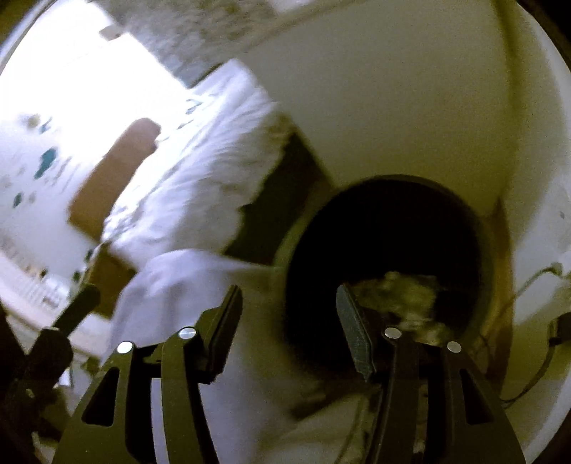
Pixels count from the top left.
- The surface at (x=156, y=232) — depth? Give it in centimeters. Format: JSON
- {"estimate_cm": 64.2}
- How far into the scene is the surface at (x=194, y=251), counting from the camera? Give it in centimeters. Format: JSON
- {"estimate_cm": 35.0}
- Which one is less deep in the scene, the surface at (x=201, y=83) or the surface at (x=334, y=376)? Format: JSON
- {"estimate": "surface at (x=334, y=376)"}
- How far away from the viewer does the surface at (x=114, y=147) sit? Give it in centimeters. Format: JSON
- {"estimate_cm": 179.8}
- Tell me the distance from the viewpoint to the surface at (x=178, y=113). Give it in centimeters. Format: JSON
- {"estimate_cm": 196.0}
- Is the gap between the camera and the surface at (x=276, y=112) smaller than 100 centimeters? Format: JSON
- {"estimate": true}
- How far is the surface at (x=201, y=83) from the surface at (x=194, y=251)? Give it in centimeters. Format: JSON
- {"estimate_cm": 206.5}
